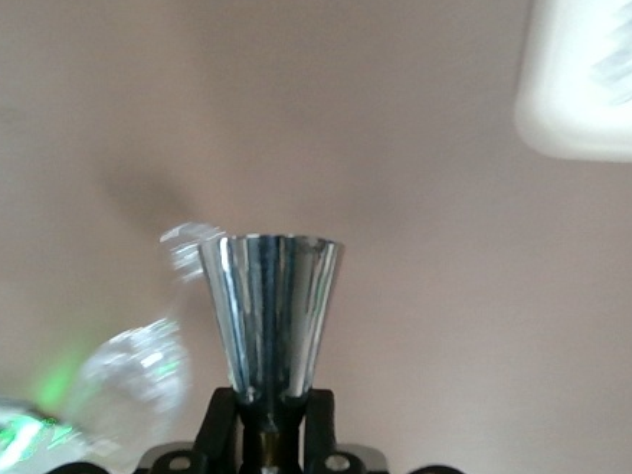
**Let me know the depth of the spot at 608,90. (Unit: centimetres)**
The camera is 30.8 centimetres from the spot at 608,90.

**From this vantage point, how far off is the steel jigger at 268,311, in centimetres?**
It's 14.1 centimetres away.

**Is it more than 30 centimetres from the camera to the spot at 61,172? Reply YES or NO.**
YES

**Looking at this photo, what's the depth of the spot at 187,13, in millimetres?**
335 millimetres.

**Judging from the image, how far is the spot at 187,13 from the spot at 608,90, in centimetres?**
Straight line: 24.7 centimetres.

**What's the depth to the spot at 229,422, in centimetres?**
I'd say 14.1 centimetres.

